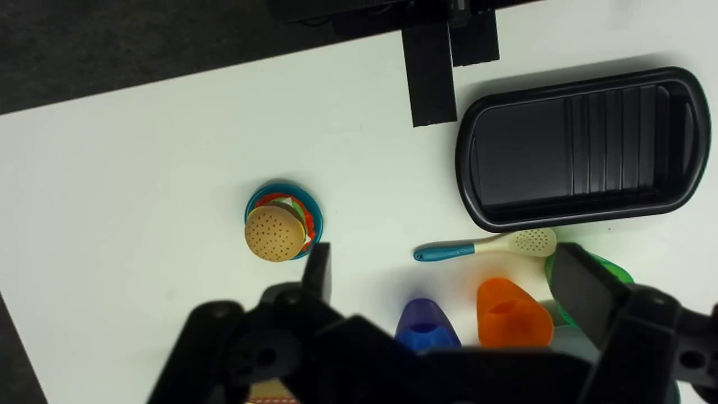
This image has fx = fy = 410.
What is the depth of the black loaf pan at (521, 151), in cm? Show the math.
Physical span ≈ 15.3 cm
Opposite edges: (574, 82), (593, 221)
Span in the image = √((593 − 574)² + (221 − 82)²) = 140 px
Depth = focal length × physical span ÷ span in the image = 410 × 15.3 ÷ 140 = 44.8 cm
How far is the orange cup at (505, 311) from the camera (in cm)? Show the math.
Physical span ≈ 7.5 cm
Opposite edges: (476, 312), (547, 311)
Span in the image = √((547 − 476)² + (312 − 311)²) = 71 px
Depth = focal length × physical span ÷ span in the image = 410 × 7.5 ÷ 71 = 43.3 cm
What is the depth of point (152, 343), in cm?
58.9
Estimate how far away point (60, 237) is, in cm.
55.4
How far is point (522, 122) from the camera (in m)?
0.460
